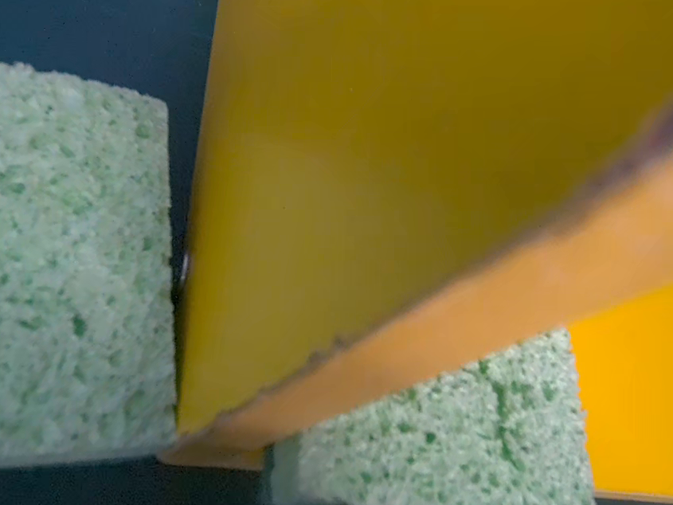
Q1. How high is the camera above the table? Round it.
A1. 12 centimetres

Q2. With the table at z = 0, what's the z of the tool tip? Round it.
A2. 2 centimetres

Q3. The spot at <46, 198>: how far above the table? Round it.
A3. 2 centimetres

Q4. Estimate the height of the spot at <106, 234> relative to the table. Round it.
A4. 2 centimetres

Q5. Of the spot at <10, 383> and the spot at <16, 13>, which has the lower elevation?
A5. the spot at <16, 13>

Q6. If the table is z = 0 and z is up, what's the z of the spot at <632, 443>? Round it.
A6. 0 centimetres

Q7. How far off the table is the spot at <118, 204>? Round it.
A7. 2 centimetres

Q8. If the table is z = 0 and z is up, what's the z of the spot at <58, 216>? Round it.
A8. 2 centimetres

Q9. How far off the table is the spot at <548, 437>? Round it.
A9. 3 centimetres

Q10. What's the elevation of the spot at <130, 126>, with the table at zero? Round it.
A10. 2 centimetres

